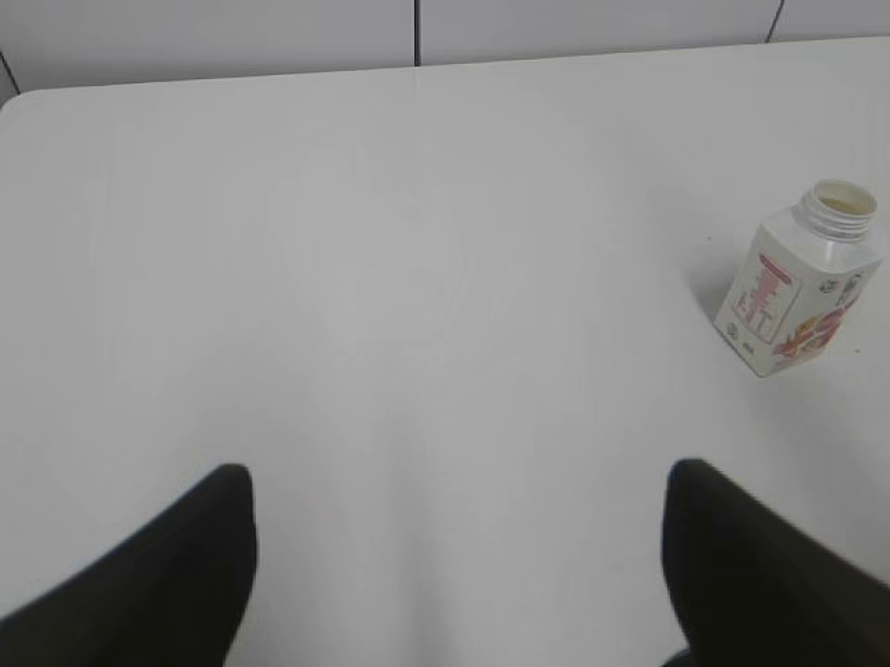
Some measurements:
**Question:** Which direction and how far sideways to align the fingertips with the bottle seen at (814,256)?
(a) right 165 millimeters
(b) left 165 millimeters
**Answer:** a

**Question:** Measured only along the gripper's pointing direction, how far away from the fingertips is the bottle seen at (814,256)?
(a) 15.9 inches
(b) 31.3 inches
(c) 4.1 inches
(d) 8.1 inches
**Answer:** d

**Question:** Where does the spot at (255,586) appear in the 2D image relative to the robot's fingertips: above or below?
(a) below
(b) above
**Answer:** a

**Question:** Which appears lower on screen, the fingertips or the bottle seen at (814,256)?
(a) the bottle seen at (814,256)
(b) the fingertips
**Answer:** b

